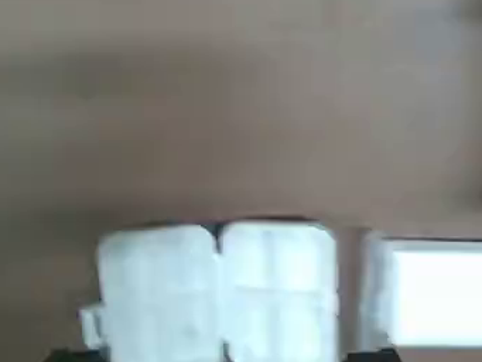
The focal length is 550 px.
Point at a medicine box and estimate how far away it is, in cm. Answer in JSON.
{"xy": [279, 290], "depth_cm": 37.1}
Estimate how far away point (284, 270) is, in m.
0.367
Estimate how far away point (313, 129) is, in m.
0.361
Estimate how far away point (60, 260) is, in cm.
37.7
